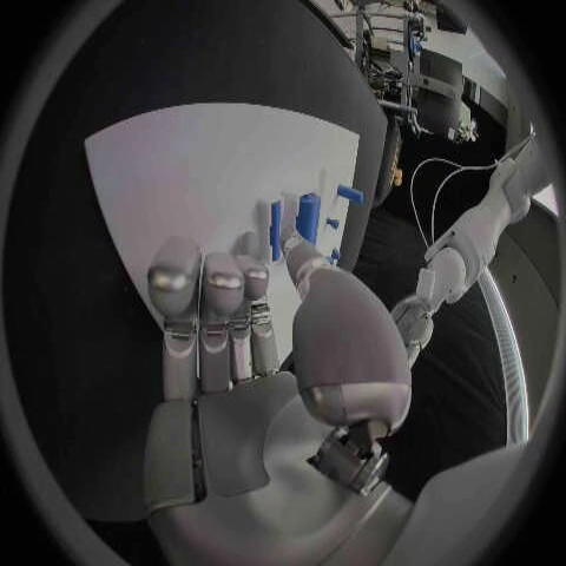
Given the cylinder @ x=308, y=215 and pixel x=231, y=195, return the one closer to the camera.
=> Pixel x=231, y=195
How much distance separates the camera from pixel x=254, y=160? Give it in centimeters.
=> 11.1 cm
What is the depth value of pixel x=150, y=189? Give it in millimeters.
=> 66 mm
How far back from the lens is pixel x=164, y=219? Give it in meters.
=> 0.079 m
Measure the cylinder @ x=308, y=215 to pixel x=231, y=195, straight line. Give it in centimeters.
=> 7.7 cm
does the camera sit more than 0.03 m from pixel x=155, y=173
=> Yes
